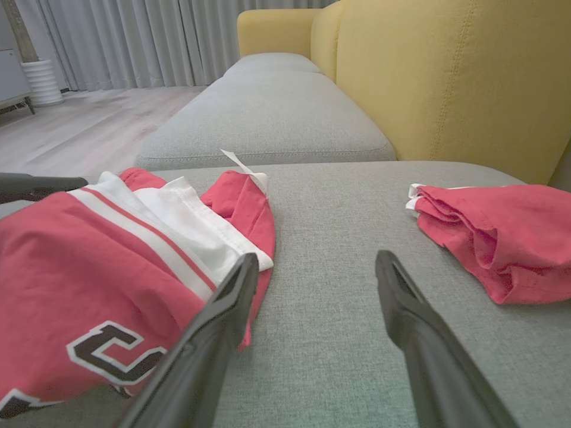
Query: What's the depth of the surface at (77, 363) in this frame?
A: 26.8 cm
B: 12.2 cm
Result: B
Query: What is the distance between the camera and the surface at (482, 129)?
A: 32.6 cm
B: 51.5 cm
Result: B
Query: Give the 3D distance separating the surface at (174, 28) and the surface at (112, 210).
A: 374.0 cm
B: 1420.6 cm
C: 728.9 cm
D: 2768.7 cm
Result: A
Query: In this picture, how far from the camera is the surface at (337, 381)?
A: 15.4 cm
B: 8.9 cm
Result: A
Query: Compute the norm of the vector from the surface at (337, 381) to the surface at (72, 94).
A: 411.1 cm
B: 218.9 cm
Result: A
